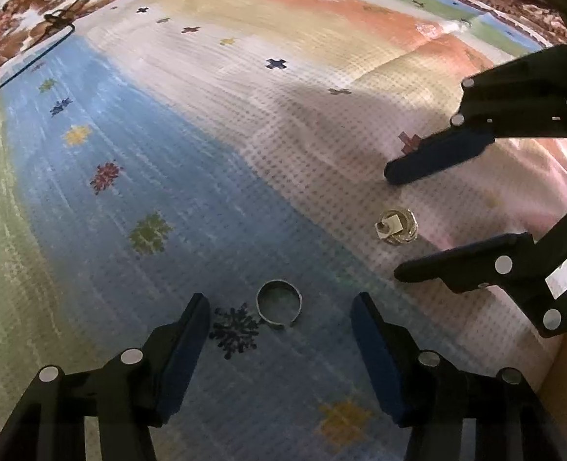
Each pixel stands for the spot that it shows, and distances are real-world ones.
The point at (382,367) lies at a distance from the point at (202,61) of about 231 millimeters.
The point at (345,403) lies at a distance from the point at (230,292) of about 65 millimeters.
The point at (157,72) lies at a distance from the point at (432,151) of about 202 millimeters.
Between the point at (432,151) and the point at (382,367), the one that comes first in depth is the point at (382,367).
